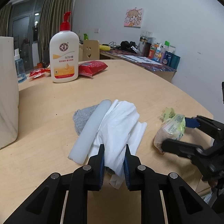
[request] The white cloth at 119,124 — depth? In cm, please. No need to be exact. Just the number.
[reply] 13
[request] Distance from camera: which is greater, the desk at 47,107 or the white foam strip at 90,131?
[reply] desk
[request] For this photo, is pixel 95,38 or the grey cloth at 82,117 closer to the camera?
[reply] grey cloth at 82,117
[request] how far between the grey cloth at 82,117 and the white cloth at 119,124
In cm, please. No need to be exact. Just the number.
[reply] 6
[request] Along the viewing direction, how far away is pixel 115,38? In cm, please. No need to be exact. Just the number.
[reply] 135
